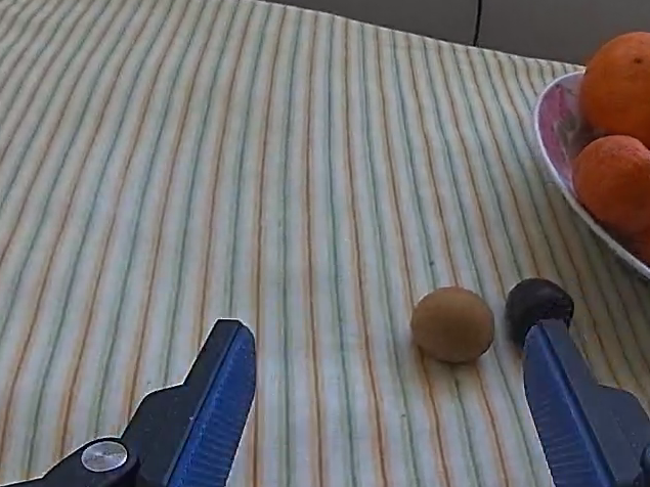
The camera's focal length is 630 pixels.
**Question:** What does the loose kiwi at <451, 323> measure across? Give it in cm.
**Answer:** 2.8 centimeters.

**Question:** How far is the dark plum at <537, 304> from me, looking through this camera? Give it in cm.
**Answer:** 21.1 centimeters.

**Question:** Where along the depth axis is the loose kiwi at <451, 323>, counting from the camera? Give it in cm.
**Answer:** 19.8 centimeters.

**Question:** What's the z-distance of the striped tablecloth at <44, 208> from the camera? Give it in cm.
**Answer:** 20.6 centimeters.

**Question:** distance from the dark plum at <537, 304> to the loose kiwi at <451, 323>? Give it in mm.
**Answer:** 34 millimeters.

